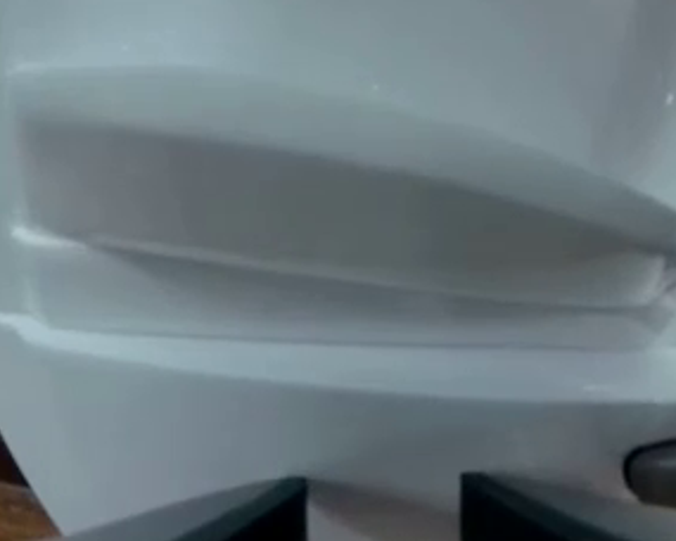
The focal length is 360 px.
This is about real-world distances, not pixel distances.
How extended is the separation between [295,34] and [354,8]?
1.9cm

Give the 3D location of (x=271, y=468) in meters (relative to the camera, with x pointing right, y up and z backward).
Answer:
(-0.022, -0.063, -0.104)

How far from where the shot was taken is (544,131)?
0.391 ft

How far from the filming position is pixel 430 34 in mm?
99

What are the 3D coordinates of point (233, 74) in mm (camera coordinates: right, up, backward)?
(-29, 54, -91)

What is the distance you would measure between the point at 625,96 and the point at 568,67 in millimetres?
33

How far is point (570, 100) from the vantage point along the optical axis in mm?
115

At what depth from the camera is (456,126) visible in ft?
0.37

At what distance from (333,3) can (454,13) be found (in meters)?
0.04

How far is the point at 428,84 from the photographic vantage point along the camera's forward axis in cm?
10.6

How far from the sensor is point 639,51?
0.11 meters

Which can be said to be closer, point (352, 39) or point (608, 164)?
point (352, 39)

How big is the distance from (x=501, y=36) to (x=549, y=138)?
42 millimetres

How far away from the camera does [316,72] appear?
9.7 cm

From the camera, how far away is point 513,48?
105 mm

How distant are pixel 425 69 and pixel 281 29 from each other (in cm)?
4.5

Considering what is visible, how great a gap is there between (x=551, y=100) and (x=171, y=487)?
0.632 ft

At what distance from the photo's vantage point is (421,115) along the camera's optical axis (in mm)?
110

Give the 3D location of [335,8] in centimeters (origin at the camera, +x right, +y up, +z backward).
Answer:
(-0.1, 7.4, -9.0)
